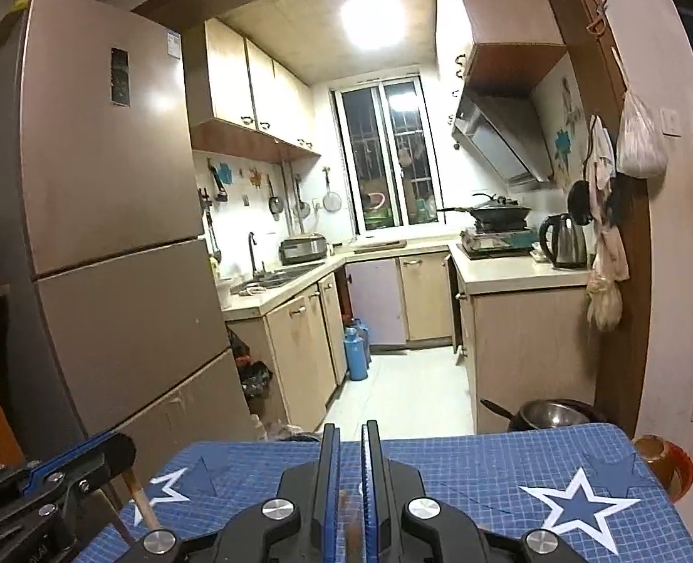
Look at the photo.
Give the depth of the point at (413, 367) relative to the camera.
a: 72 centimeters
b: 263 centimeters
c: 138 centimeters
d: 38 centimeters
b
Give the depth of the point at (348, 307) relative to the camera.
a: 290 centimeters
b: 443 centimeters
a
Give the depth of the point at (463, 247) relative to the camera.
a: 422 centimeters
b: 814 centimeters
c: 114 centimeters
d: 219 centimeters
d
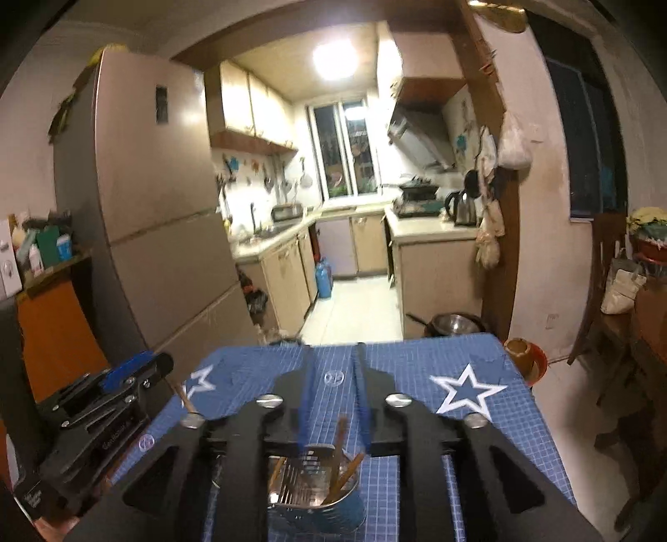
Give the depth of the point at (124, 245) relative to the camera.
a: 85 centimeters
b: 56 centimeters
b
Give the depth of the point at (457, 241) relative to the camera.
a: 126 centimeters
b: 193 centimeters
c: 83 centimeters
a
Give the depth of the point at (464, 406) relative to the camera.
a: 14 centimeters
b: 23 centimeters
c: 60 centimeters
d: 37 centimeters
d
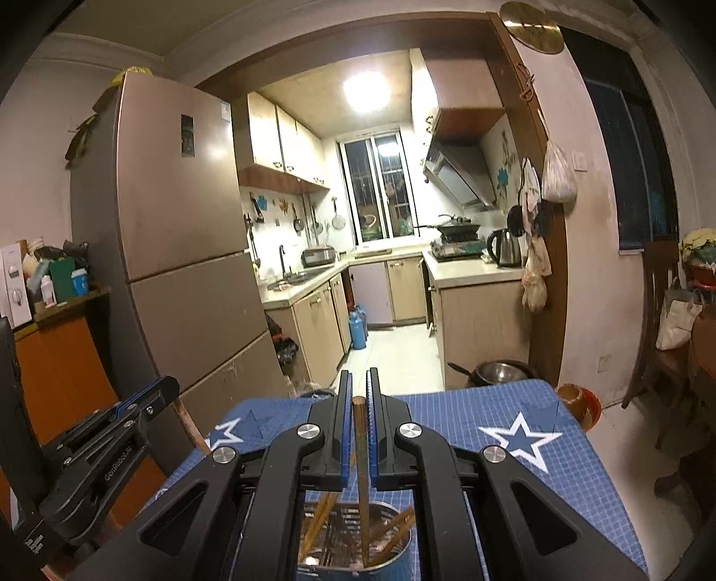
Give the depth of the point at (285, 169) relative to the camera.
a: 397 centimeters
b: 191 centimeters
b
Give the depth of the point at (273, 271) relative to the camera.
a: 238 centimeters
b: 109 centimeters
a
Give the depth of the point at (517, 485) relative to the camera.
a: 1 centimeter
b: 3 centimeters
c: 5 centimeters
c
